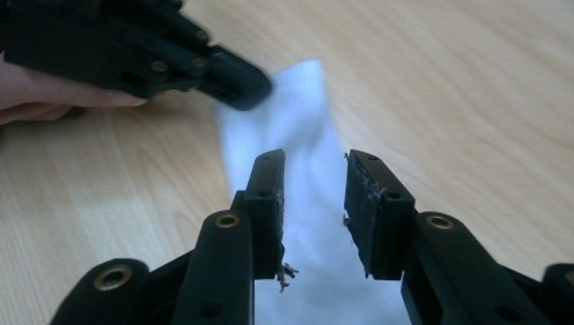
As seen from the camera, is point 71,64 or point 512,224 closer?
point 71,64

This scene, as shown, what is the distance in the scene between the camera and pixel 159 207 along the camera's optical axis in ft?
0.554

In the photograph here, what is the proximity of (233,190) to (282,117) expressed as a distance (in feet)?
0.171

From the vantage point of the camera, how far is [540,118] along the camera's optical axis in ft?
0.641

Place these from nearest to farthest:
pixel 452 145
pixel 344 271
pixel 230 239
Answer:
1. pixel 230 239
2. pixel 344 271
3. pixel 452 145

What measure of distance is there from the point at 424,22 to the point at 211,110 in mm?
180

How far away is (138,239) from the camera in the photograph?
0.162m

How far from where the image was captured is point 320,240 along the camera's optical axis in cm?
15.7

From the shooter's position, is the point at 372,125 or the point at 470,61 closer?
the point at 372,125

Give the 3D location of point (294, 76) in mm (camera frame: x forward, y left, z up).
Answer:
(181, -5, 53)

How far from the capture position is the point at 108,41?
117 mm

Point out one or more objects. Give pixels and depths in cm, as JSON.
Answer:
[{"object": "sock", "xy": [305, 127], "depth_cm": 17.8}]

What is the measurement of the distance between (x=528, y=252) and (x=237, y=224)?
174mm

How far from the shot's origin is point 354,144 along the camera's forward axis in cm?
18.7

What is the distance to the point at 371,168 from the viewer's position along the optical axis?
87 mm

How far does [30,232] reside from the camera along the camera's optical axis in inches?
6.41

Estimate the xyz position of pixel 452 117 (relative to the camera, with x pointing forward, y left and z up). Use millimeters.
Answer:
(195, -111, 30)

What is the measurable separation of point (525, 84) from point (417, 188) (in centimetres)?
12.0
